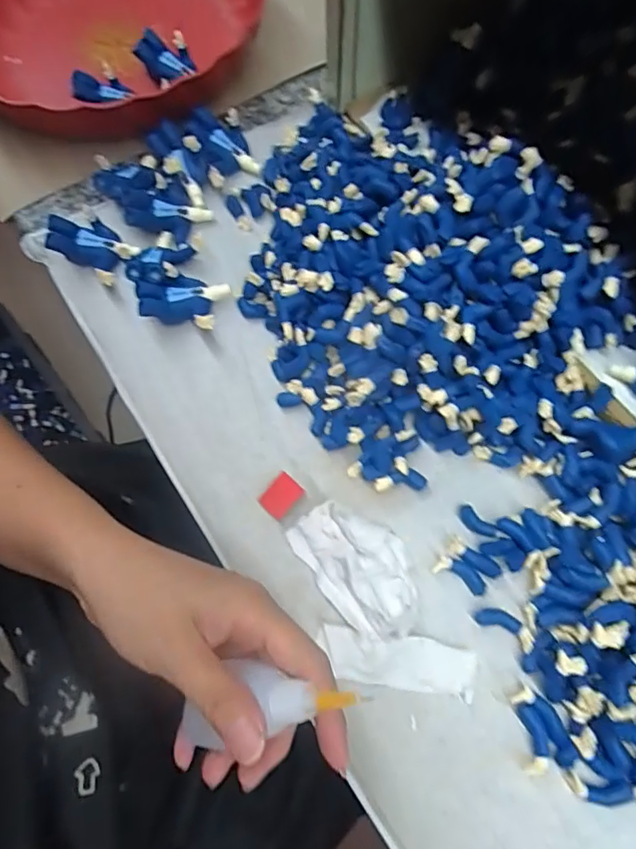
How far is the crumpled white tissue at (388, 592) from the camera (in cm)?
27.6
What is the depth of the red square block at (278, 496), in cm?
30.0
